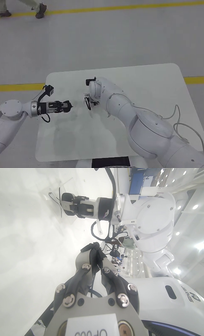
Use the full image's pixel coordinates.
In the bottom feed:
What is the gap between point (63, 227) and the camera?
0.267 metres

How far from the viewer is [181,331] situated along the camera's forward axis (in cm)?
26.3

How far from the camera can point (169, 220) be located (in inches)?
6.32

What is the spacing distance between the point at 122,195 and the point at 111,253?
363.4cm

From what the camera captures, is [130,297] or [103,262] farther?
[103,262]

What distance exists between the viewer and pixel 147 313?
0.324 metres

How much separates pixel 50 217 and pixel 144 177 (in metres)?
6.234

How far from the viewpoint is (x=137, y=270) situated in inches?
206.35

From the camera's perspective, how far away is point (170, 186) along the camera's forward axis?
4243 mm

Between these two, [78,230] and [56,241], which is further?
[78,230]

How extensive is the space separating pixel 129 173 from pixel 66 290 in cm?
612.6

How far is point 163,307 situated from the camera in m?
0.307

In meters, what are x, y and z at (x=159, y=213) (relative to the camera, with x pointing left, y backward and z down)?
(-0.132, -0.153, -0.083)

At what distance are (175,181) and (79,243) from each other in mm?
6981

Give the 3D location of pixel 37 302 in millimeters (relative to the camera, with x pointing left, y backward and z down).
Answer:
(204, -238, 172)

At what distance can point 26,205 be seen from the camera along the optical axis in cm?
16.2

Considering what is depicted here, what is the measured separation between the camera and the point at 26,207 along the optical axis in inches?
6.42

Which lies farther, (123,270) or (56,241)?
(123,270)

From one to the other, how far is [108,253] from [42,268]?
3749 millimetres

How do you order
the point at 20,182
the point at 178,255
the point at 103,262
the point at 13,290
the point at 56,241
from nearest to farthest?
the point at 103,262 → the point at 20,182 → the point at 13,290 → the point at 56,241 → the point at 178,255

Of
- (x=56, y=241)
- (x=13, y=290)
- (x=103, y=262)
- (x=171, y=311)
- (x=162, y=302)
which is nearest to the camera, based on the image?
(x=103, y=262)

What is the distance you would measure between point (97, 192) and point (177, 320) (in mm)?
713

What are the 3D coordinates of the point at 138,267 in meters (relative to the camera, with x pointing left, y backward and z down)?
(-2.983, -5.278, 1.204)
